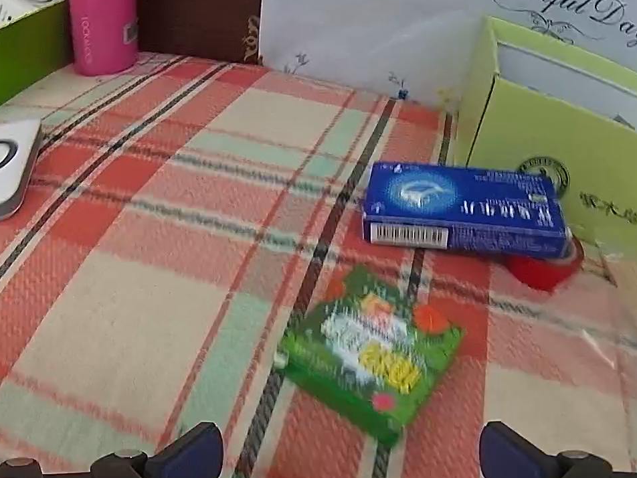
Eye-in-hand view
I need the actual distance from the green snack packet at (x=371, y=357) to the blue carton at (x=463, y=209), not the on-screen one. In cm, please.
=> 10.7 cm
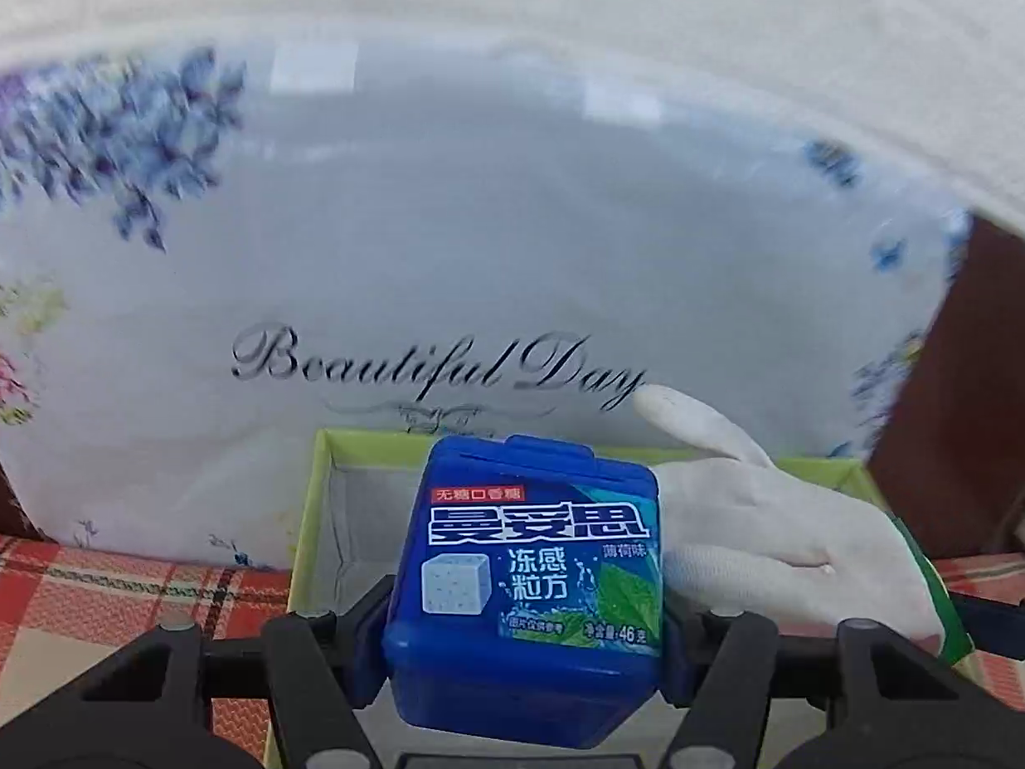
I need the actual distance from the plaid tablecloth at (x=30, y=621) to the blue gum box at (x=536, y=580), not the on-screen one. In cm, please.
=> 30.2 cm
